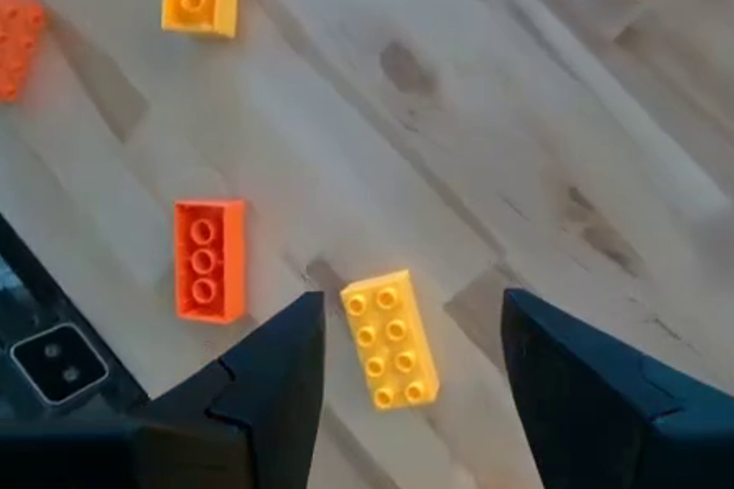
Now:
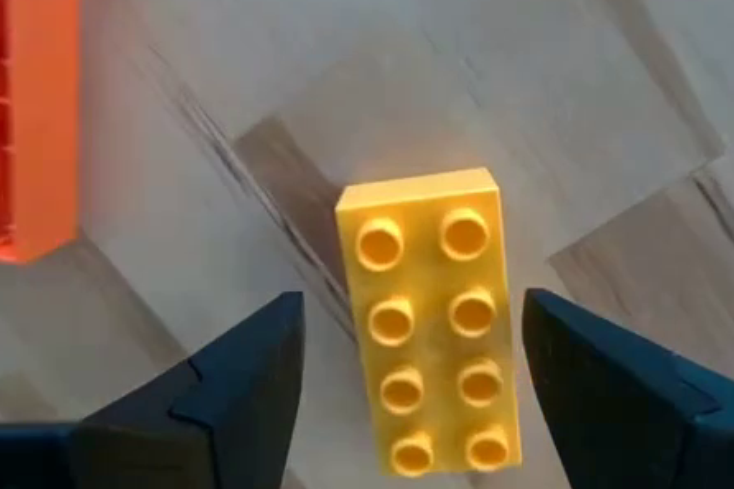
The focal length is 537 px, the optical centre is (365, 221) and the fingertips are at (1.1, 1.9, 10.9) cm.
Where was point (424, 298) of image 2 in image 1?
[377, 325]
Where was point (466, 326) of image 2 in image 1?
[394, 336]
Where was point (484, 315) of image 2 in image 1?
[400, 330]
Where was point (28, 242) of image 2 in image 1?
[229, 314]
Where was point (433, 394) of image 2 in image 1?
[388, 366]
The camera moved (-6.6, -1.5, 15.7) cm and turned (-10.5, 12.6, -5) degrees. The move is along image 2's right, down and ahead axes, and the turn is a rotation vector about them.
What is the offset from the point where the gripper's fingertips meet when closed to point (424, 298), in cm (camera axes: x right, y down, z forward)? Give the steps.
Same point in image 1: (377, 325)
Lens distortion: small
With the camera's turn undone = (377, 325) rotated by (10.5, -12.6, 5) degrees = (253, 222)
Parallax in x = 253 − 424 = -171 px
Pixels from centre = 253 − 365 = -112 px
Depth = (focal length × move right − pixels from centre × move ahead) / parallax = (537 × (-6.6) − (-112) × 15.7) / (-171) = (-3544.2 − (-1758.4)) / (-171) = -1785.8 / (-171) = 10.4 cm
Right of the camera = (x − centre x) × depth / focal length = (424 − 365) × 10.4 / 537 = 1.1 cm
Down from the camera = (y − centre y) × depth / focal length = (298 − 221) × 10.4 / 537 = 1.5 cm
From the fingertips = (right, down, depth) − fingertips = (1.1, 1.5, 10.4) − (1.1, 1.9, 10.9) = (0.0, -0.4, -0.5) cm
Between the fingers? yes
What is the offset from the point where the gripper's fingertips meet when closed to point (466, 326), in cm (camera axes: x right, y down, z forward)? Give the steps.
Same point in image 1: (394, 336)
Lens distortion: small
With the camera's turn undone = (394, 336) rotated by (10.5, -12.6, 5) degrees = (270, 233)
Parallax in x = 270 − 466 = -196 px
Pixels from centre = 270 − 365 = -95 px
Depth = (focal length × move right − pixels from centre × move ahead) / parallax = (537 × (-6.6) − (-95) × 15.7) / (-196) = (-3544.2 − (-1491.5)) / (-196) = -2052.7 / (-196) = 10.5 cm
Right of the camera = (x − centre x) × depth / focal length = (466 − 365) × 10.5 / 537 = 2.0 cm
Down from the camera = (y − centre y) × depth / focal length = (326 − 221) × 10.5 / 537 = 2.1 cm
From the fingertips = (right, down, depth) − fingertips = (2.0, 2.1, 10.5) − (1.1, 1.9, 10.9) = (0.9, 0.2, -0.4) cm
Between the fingers? yes
